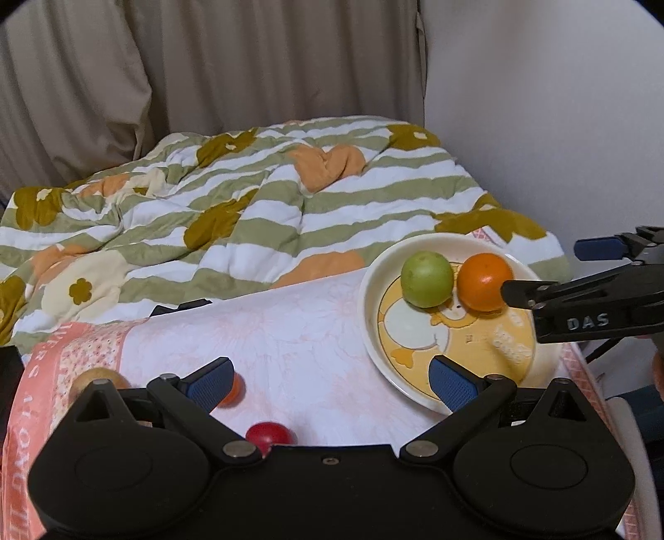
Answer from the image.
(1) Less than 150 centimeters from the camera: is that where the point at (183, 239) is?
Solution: Yes.
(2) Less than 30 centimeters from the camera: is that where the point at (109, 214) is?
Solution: No.
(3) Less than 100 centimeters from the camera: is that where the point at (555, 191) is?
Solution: Yes.
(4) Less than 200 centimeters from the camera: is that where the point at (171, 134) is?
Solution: Yes.
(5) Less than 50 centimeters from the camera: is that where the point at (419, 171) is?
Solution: No.
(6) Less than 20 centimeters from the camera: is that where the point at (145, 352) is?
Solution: No.
